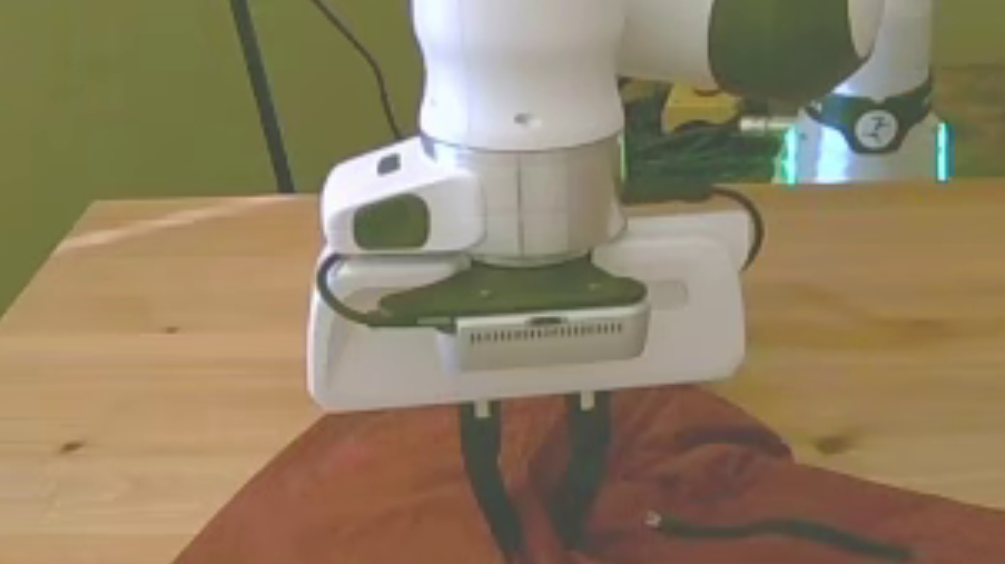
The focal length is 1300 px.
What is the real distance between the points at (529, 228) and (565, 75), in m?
0.065
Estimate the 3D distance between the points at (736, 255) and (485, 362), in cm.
12.5
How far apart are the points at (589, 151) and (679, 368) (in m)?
0.124
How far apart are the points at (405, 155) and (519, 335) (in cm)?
9.4
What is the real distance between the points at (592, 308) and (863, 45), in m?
0.166
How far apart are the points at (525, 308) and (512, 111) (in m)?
0.101
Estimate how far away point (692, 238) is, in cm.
58.0
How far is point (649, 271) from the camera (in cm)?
58.1
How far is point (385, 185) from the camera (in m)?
0.537
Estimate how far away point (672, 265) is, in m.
0.582
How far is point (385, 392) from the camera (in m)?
0.577
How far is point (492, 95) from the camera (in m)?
0.515
